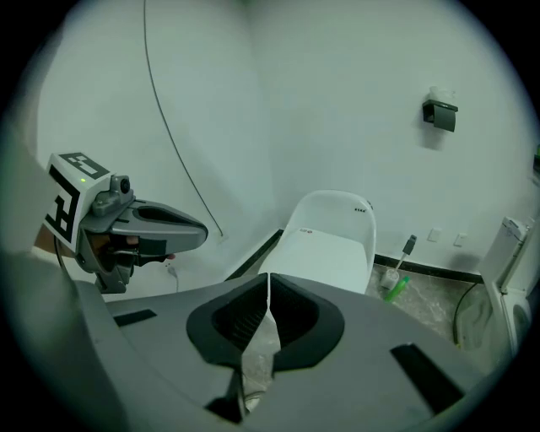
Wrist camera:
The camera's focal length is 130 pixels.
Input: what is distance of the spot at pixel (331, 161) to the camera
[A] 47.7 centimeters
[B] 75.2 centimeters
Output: [B] 75.2 centimeters
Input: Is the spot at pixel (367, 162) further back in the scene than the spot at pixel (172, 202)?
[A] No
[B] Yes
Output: [B] Yes
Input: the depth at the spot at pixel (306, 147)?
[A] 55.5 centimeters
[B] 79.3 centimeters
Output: [B] 79.3 centimeters
